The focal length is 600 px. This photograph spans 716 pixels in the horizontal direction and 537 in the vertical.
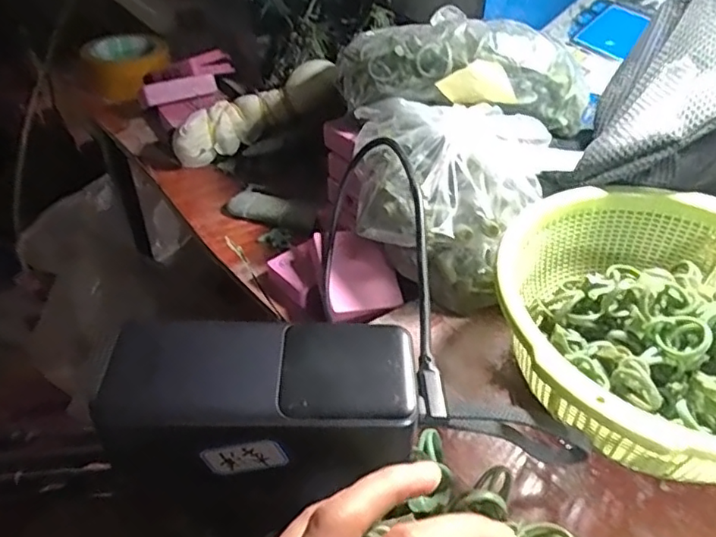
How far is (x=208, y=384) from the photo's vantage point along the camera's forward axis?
228 millimetres

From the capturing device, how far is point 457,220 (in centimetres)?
38.6

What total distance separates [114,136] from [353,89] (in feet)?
1.085

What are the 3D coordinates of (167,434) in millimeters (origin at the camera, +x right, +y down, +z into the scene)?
(-76, 66, 241)

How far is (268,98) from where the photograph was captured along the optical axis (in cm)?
58.1

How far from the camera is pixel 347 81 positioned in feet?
1.539

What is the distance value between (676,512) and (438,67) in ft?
1.038

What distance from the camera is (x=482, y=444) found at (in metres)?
0.339

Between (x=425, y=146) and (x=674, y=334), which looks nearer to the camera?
(x=674, y=334)

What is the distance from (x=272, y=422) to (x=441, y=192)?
8.01 inches

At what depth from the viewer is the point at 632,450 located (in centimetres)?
29.0

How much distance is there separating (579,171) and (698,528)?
221mm

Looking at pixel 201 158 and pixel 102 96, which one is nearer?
pixel 201 158

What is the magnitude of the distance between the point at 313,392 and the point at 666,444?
152mm

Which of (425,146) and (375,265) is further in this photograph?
(375,265)

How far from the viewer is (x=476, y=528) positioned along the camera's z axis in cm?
19.4

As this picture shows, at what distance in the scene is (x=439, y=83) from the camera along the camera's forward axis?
1.423ft

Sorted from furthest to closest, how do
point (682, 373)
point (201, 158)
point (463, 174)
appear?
point (201, 158), point (463, 174), point (682, 373)

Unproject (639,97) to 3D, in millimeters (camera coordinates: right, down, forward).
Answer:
(191, -116, 407)

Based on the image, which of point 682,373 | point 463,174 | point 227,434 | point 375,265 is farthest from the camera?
point 375,265

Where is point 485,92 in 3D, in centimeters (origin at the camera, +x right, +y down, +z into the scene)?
(9.3, -12.9, 44.0)

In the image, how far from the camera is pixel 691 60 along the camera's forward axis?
0.397 metres

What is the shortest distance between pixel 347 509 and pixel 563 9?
60.4 centimetres
